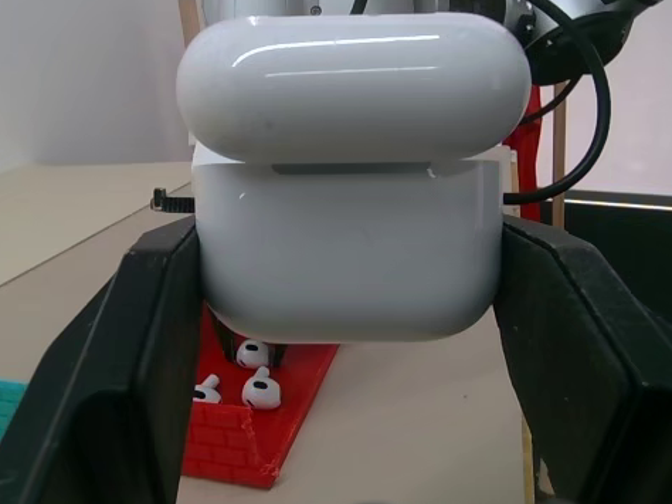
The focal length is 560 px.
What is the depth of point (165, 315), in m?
0.070
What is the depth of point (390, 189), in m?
0.085
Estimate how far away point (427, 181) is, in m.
0.085
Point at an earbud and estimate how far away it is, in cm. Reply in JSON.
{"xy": [260, 391], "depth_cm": 24.3}
